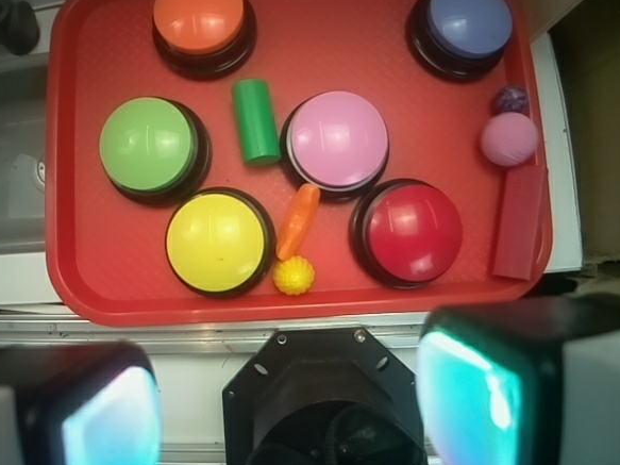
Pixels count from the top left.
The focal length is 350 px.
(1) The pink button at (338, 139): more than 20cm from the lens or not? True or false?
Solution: True
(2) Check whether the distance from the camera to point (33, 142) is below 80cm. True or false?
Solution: True
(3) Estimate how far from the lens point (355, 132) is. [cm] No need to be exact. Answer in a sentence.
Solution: In this image, the depth of point (355, 132) is roughly 30cm.
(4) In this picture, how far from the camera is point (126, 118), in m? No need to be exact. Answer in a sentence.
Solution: Point (126, 118) sits 0.29m from the camera.
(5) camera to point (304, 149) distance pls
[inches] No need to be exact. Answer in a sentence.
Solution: The estimated depth of point (304, 149) from the camera is 12in.
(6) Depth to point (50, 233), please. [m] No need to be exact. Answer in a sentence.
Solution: Point (50, 233) sits 0.30m from the camera.
